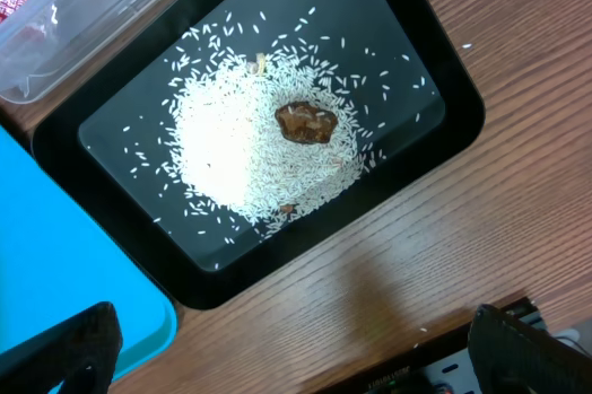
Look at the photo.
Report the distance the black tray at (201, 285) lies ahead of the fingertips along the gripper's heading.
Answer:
The black tray at (201, 285) is 19 cm ahead.
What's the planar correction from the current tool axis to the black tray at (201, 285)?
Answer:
You'd move 8 cm left and 14 cm down.
